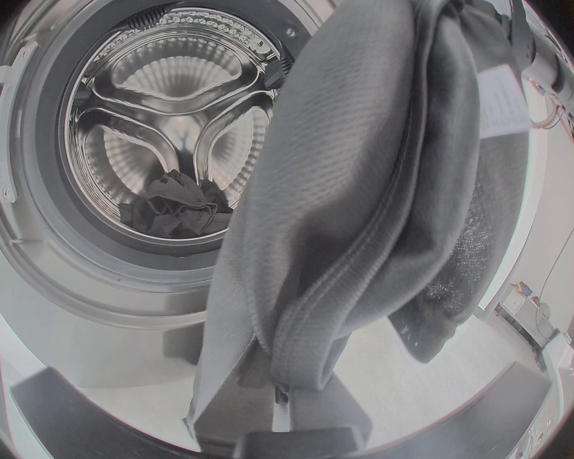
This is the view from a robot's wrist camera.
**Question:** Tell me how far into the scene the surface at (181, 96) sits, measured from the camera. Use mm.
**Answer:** 262 millimeters, roughly.

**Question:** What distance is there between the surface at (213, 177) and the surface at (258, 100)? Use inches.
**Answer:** Close to 9.4 inches.

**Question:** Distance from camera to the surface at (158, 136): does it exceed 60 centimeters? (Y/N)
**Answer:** N

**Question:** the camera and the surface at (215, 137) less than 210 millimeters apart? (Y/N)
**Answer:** N

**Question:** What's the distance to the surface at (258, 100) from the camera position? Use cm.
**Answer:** About 37.9 centimeters from the camera.

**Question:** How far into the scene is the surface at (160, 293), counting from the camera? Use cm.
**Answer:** About 14.9 centimeters from the camera.

